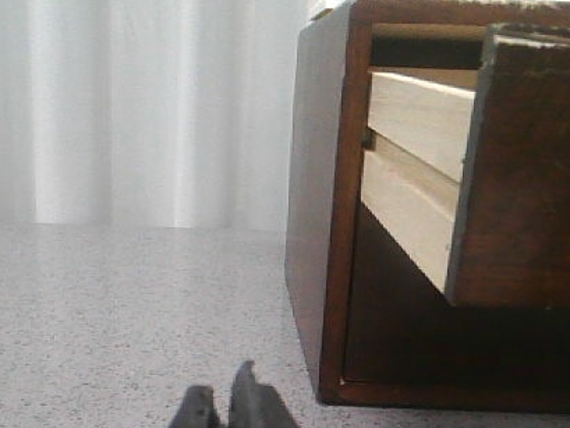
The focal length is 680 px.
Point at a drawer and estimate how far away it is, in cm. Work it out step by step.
Position in the image: (521, 177)
Edge pixels: (518, 307), (524, 25)
Size in pixels = sqrt((524 - 518)^2 + (307 - 25)^2) = 282 px
Real size: about 7.8 cm
Distance from the camera = focal length * real size / size in pixels = 680 * 7.8 / 282 = 18.8 cm
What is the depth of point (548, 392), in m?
0.37
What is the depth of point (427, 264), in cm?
22.8
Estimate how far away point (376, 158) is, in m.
0.32
